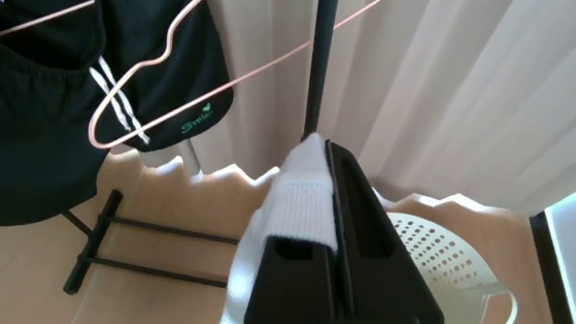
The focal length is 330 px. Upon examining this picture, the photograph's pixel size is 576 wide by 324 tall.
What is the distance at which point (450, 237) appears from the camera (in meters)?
1.024

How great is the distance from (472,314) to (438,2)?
2.787 ft

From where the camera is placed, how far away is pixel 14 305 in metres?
1.112

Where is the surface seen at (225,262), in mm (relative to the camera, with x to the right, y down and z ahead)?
(-232, 372, 1231)

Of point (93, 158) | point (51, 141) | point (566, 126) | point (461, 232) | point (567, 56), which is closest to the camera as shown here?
point (51, 141)

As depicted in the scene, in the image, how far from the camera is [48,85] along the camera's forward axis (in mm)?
462

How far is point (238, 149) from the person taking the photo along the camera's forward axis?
4.186 feet

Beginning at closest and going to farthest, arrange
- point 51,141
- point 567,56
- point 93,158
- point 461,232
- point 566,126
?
point 51,141 → point 93,158 → point 567,56 → point 566,126 → point 461,232

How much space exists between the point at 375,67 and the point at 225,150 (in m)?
0.671

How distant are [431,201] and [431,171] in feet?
0.714

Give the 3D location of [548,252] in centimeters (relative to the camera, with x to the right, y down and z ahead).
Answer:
(99.0, 34.2, 121.8)

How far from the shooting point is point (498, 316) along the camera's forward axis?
0.884 m

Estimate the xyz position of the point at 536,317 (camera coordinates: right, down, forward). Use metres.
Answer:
(0.901, 0.562, 1.160)

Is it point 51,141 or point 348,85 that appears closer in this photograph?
point 51,141

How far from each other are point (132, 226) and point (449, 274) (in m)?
1.166

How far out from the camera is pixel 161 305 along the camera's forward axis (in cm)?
114.8

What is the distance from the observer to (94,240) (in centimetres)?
123.4

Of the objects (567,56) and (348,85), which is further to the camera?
(348,85)

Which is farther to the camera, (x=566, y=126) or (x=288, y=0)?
(x=566, y=126)

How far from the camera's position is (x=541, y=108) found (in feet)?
2.908

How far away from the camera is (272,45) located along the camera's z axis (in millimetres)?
922

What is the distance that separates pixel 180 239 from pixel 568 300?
1397 millimetres

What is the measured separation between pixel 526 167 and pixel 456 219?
0.348 metres
